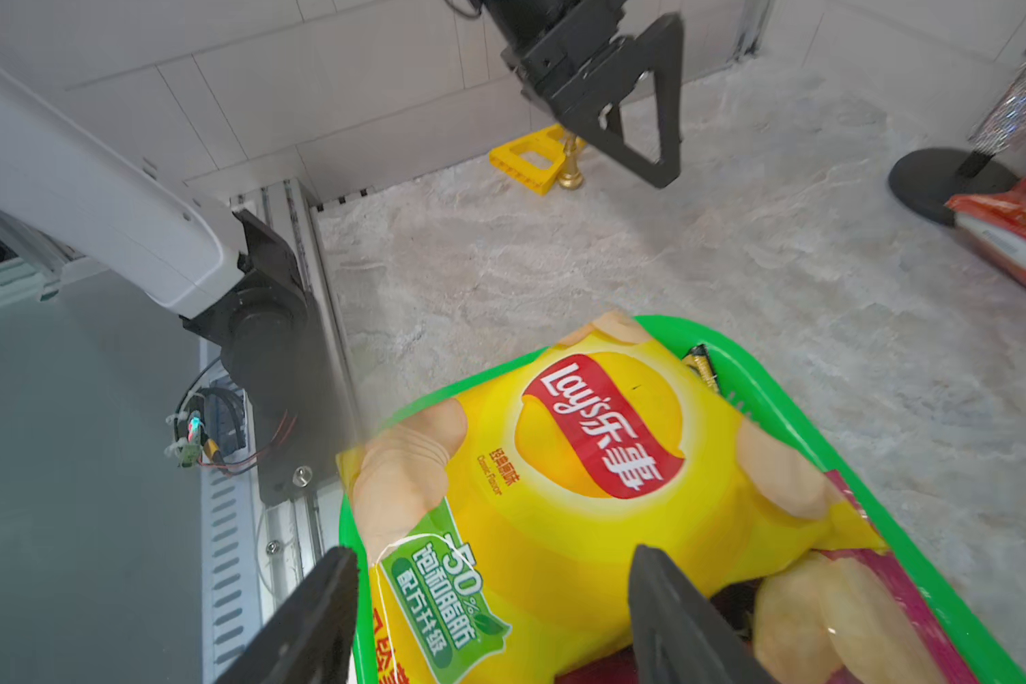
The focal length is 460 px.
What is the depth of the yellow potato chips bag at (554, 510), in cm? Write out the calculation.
True span ~ 17.7 cm
Edges: (370, 588), (756, 426)
Apparent span = sqrt((756 - 370)**2 + (588 - 426)**2) = 419 px
Distance from the camera = focal length * true span / apparent span = 460 * 17.7 / 419 = 19.4 cm
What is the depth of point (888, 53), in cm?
56.0
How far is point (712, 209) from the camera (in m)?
0.523
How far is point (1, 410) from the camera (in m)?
0.453
